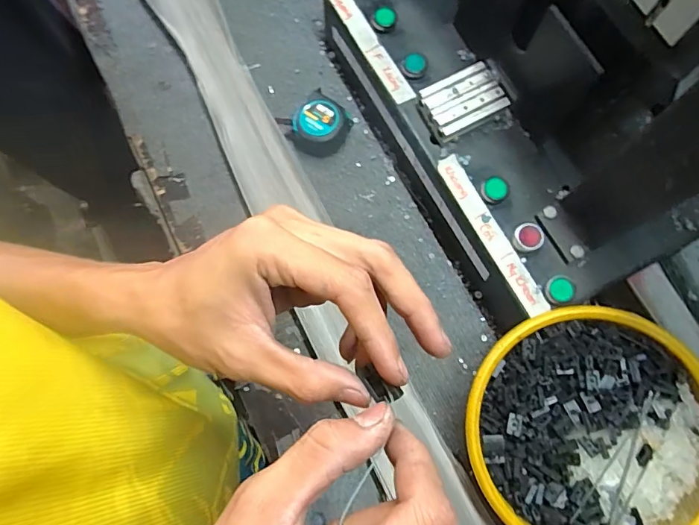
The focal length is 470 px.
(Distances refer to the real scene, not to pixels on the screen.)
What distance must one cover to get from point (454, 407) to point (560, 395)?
11.4 cm

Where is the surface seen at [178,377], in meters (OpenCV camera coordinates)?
(-0.148, 0.099, 0.407)

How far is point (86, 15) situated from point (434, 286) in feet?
1.97

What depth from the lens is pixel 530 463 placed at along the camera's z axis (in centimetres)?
45.3

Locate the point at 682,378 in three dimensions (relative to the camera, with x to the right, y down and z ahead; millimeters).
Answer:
(319, 111, 450)

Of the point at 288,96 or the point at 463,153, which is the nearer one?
the point at 463,153

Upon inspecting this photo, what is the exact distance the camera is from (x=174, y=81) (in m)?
0.62

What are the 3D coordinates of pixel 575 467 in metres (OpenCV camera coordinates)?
(0.215, 0.195, 0.448)

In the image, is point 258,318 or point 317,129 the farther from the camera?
point 317,129

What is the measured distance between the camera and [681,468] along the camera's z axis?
17.43 inches

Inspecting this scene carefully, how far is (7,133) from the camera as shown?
906 mm

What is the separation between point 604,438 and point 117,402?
0.43 metres

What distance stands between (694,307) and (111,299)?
55.4cm

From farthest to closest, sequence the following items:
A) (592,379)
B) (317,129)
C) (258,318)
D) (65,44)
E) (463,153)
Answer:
1. (65,44)
2. (317,129)
3. (463,153)
4. (592,379)
5. (258,318)

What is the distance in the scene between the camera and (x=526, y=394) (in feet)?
1.51

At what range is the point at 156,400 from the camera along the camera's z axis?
306 mm

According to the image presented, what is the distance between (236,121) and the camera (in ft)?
1.95

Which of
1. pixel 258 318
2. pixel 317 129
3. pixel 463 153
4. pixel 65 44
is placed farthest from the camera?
pixel 65 44

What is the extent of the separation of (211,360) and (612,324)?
0.40 metres

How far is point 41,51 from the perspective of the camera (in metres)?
0.78

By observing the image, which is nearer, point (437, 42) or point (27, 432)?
point (27, 432)

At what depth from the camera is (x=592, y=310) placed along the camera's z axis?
45.9 centimetres

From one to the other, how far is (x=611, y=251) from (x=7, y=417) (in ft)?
1.68
